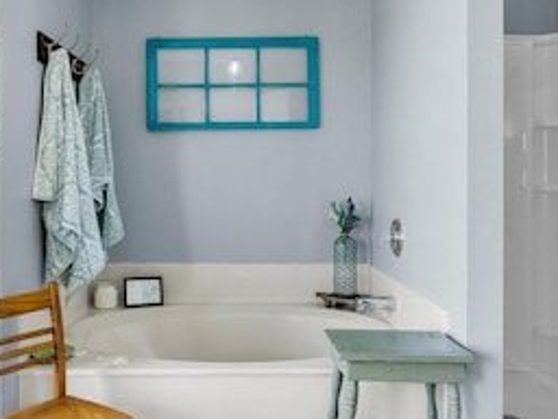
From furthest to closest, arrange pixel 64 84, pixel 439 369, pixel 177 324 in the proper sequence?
1. pixel 177 324
2. pixel 64 84
3. pixel 439 369

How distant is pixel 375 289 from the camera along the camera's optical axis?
10.0ft

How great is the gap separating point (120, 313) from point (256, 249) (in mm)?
780

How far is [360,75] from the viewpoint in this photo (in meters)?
3.12

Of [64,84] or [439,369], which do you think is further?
[64,84]

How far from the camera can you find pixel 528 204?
322cm

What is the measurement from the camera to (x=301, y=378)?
208 cm

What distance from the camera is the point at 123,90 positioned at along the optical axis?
3.01 m

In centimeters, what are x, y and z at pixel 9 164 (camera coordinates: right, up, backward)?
(-90, 15, -186)

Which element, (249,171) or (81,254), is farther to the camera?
(249,171)

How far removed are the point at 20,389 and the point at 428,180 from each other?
5.42 feet

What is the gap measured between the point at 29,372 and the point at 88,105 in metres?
1.21

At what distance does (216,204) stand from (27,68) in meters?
1.34

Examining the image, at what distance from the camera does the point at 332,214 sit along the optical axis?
10.2 feet

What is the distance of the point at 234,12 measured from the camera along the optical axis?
3.03m

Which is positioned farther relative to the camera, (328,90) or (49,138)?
(328,90)

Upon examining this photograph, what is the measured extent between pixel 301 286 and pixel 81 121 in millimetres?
1437

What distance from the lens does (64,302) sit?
2.39 m

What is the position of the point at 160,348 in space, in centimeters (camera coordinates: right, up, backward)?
(-60, -67, -284)

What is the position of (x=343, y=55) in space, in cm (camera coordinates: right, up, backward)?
(33, 83, -311)

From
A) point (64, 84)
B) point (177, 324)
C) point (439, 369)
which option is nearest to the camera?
point (439, 369)

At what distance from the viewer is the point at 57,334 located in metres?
1.87

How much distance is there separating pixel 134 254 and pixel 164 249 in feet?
0.54
